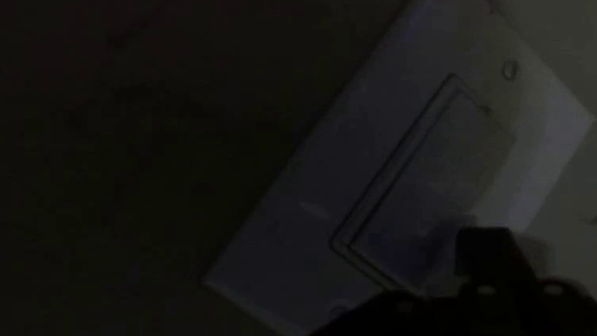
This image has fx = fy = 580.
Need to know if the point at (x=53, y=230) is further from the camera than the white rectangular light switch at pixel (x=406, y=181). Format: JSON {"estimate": false}
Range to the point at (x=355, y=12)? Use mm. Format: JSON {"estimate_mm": 182}
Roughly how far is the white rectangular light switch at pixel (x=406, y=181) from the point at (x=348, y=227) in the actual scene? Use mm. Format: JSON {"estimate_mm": 25}
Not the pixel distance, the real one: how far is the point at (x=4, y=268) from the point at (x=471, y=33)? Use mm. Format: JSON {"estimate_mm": 152}
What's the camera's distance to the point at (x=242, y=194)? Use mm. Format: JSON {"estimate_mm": 172}
